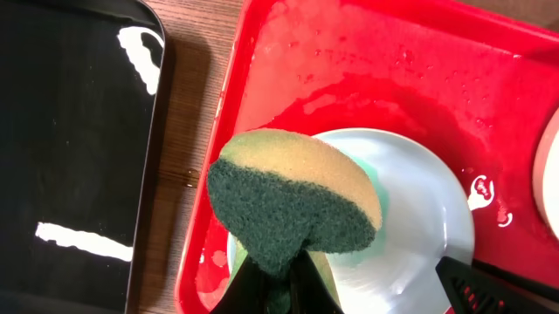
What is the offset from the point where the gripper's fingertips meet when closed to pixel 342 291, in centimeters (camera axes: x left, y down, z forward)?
(-5.3, 7.9, 14.1)

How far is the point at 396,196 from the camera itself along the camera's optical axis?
0.22m

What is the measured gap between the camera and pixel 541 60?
210 mm

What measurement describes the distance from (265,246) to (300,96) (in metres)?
0.16

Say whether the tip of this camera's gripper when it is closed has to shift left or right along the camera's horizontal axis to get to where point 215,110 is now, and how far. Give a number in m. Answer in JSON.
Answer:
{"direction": "left", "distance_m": 0.048}

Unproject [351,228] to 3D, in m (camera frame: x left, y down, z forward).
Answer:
(-0.019, 0.019, 0.074)

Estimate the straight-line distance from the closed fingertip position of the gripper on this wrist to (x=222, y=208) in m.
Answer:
0.03

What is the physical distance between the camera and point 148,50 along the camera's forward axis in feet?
0.67

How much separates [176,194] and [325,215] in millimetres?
181

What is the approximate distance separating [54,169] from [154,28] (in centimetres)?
13.4

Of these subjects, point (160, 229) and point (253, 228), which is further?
point (160, 229)

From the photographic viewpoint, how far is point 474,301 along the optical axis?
0.628 ft

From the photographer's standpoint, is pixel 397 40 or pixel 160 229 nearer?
pixel 397 40

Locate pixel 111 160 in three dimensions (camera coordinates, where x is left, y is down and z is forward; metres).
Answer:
(0.131, 0.003, 0.218)

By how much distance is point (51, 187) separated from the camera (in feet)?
0.72

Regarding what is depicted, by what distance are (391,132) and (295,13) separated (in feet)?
0.37

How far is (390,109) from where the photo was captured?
21.6cm

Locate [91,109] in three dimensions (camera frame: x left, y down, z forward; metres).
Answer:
(0.142, -0.036, 0.211)

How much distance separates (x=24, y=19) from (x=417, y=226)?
1.087 ft

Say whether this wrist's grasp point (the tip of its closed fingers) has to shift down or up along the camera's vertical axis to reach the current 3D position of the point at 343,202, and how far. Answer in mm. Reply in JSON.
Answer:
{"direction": "up", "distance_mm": 22}

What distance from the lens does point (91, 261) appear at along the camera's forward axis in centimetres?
23.1

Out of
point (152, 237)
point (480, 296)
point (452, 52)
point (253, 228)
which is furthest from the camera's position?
point (152, 237)

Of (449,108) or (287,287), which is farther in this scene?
(449,108)

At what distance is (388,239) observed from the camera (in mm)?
231

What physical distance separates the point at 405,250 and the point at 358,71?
0.489ft

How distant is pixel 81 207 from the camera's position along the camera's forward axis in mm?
223

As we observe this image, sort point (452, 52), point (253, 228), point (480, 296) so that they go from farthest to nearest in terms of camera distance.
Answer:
point (452, 52) > point (480, 296) > point (253, 228)
